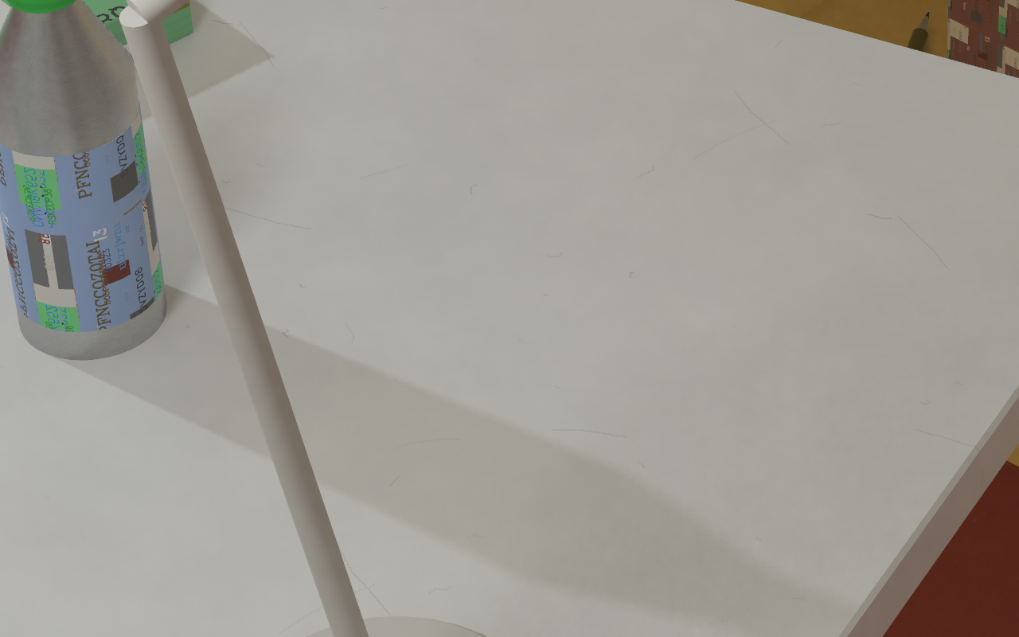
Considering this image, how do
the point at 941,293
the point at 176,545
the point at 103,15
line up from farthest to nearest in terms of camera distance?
the point at 103,15
the point at 941,293
the point at 176,545

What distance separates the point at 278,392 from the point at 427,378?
303 mm

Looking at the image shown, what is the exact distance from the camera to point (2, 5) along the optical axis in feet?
5.68

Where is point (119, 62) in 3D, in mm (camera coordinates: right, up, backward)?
(-154, 101, -1512)

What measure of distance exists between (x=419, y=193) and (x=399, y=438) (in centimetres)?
16.2

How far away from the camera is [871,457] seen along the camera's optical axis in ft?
4.92

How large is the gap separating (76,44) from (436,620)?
273 millimetres

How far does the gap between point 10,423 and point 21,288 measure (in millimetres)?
58

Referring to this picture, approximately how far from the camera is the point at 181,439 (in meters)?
1.53

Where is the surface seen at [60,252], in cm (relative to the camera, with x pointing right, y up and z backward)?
(-18.0, 2.7, -153.8)

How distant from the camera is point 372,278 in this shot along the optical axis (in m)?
1.61

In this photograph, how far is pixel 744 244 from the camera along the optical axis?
5.286 feet

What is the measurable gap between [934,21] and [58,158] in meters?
1.39

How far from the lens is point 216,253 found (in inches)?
47.46

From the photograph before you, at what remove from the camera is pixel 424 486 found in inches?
59.09

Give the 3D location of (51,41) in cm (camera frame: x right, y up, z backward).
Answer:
(-17.8, 10.8, -149.1)

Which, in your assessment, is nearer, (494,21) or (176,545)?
(176,545)

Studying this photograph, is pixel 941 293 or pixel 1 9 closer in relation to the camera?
pixel 941 293

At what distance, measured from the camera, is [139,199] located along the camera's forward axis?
1.54 metres

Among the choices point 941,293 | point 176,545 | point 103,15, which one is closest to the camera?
point 176,545

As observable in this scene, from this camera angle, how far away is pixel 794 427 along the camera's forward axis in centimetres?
151.7

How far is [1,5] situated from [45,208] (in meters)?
0.23

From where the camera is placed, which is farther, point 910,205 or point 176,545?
point 910,205
